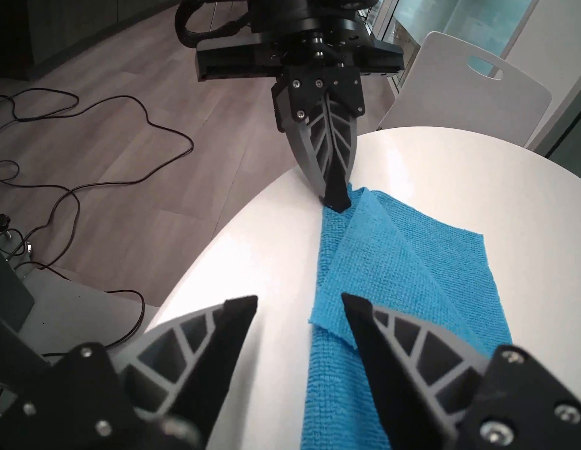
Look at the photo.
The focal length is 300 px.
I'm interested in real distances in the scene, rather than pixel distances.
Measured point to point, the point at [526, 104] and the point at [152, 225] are one thousand two hundred ninety-three millimetres apart.
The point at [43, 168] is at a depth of one thousand one hundred five millimetres.
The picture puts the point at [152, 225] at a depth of one thousand seventy-two millimetres.
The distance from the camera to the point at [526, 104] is seven hundred sixty-eight millimetres.
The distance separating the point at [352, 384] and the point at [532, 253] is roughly two hundred twenty-seven millimetres.
